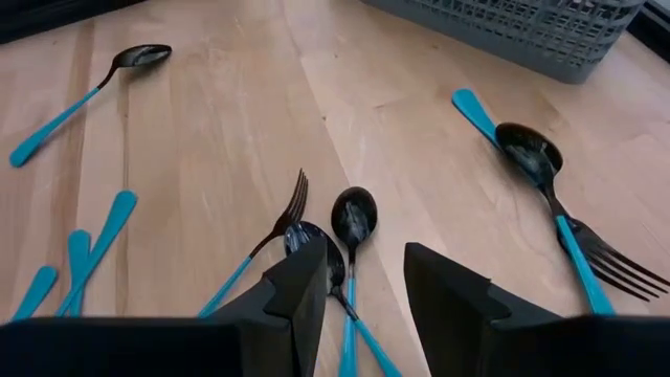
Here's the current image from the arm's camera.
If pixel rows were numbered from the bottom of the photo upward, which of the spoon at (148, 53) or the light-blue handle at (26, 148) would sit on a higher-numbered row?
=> The spoon.
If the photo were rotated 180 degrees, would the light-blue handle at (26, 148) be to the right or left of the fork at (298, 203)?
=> Right.
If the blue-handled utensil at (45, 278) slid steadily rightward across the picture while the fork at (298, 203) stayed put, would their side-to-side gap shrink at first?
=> Yes.
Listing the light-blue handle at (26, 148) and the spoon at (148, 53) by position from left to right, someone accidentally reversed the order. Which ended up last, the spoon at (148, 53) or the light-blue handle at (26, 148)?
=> The light-blue handle.
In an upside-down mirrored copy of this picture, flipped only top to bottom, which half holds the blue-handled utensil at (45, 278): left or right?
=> Left.
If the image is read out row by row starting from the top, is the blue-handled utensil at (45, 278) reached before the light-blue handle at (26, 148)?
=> No.
